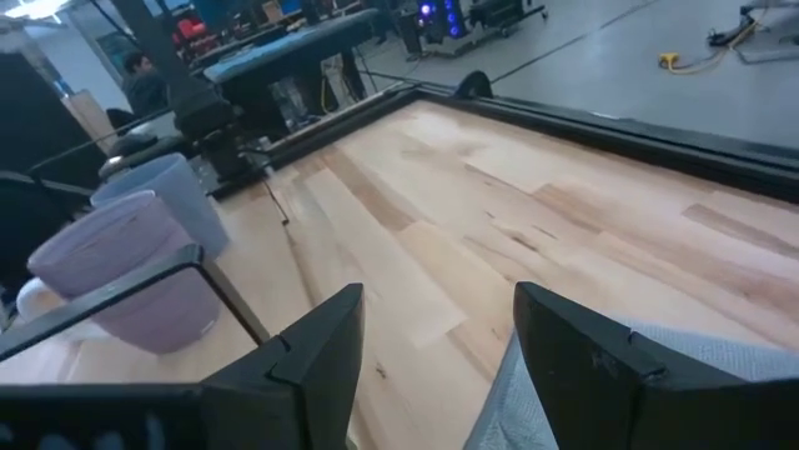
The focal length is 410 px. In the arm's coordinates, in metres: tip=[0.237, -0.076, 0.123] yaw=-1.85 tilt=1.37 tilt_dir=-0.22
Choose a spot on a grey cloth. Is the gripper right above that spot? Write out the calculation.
Grey cloth: pixel (512, 426)
Going straight down, the gripper lands: below the picture
Gap right in the picture ≈ 0.010 m
Gap up in the picture ≈ 0.039 m
Picture right, in the arm's axes = (cos(yaw), sin(yaw)) = (cos(-1.85), sin(-1.85)) = (-0.276, -0.961)
Picture up, in the arm's axes = (-sin(yaw), cos(yaw)) = (0.961, -0.276)
Move = gap right × picture right + gap up × picture up = 0.010 × (-0.276, -0.961) + 0.039 × (0.961, -0.276) = (0.035, -0.020) m
Goal = tip + move = (0.237, -0.076) + (0.035, -0.020) = (0.272, -0.096) m
Distance to move = √(0.035² + (-0.020)²) = 0.040 m
Lined up (within 0.02 m)? 0.040 ≥ 0.02, so no
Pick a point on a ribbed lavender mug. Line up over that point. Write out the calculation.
Ribbed lavender mug: pixel (129, 233)
Going straight down, the gripper lands: below the picture
Gap right in the picture ≈ -0.198 m
Gap up in the picture ≈ 0.133 m
Picture right, in the arm's axes = (cos(yaw), sin(yaw)) = (cos(-1.85), sin(-1.85)) = (-0.276, -0.961)
Picture up, in the arm's axes = (-sin(yaw), cos(yaw)) = (0.961, -0.276)
Move = gap right × picture right + gap up × picture up = -0.198 × (-0.276, -0.961) + 0.133 × (0.961, -0.276) = (0.182, 0.154) m
Goal = tip + move = (0.237, -0.076) + (0.182, 0.154) = (0.419, 0.078) m
Distance to move = √(0.182² + 0.154²) = 0.238 m
Lined up already (within 0.02 m)? 0.238 ≥ 0.02, so no
